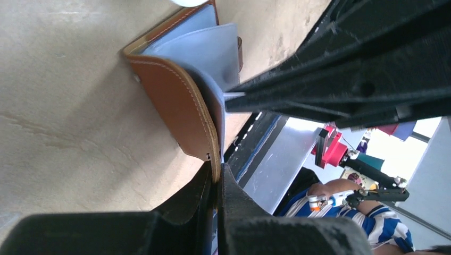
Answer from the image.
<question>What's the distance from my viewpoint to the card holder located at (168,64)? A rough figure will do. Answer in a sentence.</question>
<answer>The z-distance from the camera to the card holder is 11 centimetres.</answer>
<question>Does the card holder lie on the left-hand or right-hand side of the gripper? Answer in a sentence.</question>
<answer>Relative to the end effector, the card holder falls on the left.</answer>
